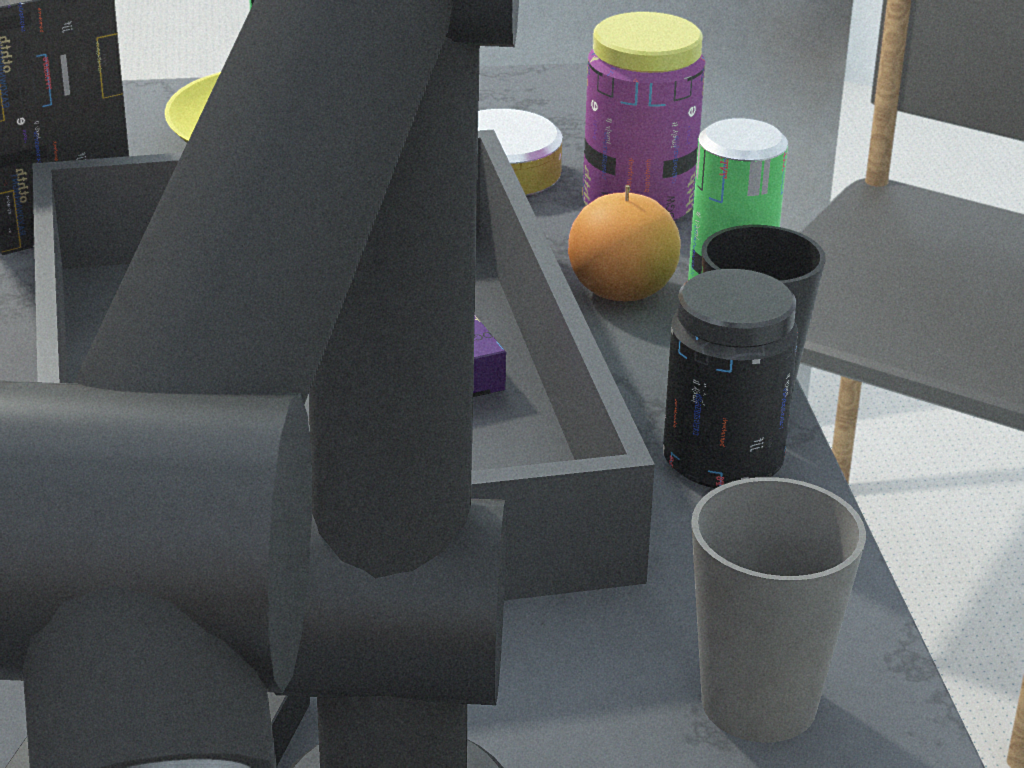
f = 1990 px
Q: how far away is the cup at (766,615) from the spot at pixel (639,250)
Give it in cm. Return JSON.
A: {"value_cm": 40.6}
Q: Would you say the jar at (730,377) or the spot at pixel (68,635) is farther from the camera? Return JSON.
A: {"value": "jar at (730,377)"}
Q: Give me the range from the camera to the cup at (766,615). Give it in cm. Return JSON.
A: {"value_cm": 88.3}
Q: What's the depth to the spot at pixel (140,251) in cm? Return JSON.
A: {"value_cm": 57.7}
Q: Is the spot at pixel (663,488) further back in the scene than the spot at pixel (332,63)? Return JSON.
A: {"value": true}
